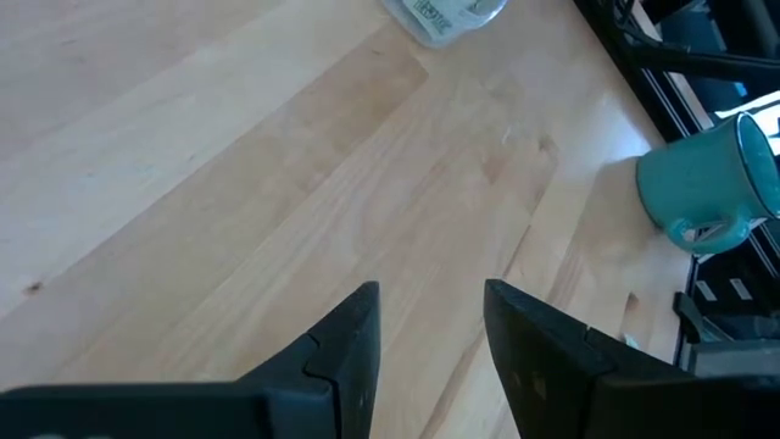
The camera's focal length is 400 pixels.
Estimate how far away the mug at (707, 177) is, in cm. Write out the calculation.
Real size ≈ 11.6 cm
Endpoints: (690, 137), (737, 244)
Apparent size = √((737 − 690)² + (244 − 137)²) = 117 px
Distance from the camera = focal length × real size / apparent size = 400 × 11.6 / 117 = 39.7 cm
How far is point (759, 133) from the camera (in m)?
0.405
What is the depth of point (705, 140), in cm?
39.2
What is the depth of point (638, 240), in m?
0.409
